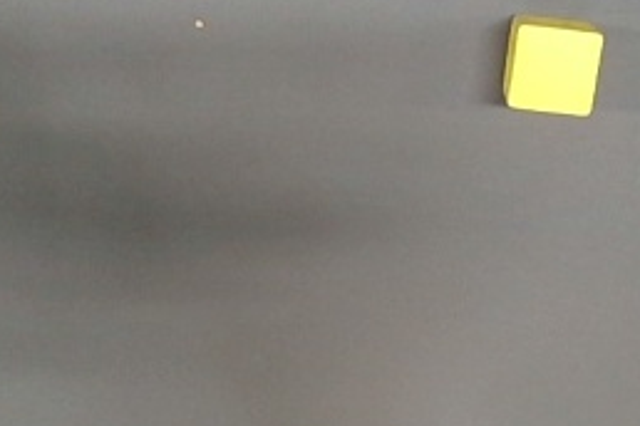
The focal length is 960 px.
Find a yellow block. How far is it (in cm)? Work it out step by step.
Location: (551, 68)
Edge pixels: (503, 61), (599, 71)
Span in the image = sqrt((599 - 503)^2 + (71 - 61)^2) = 97 px
True span: about 5.6 cm
Depth = focal length * true span / span in the image = 960 * 5.6 / 97 = 55.4 cm
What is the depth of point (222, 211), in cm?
65.5
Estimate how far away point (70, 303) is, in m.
0.686
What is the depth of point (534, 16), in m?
0.599
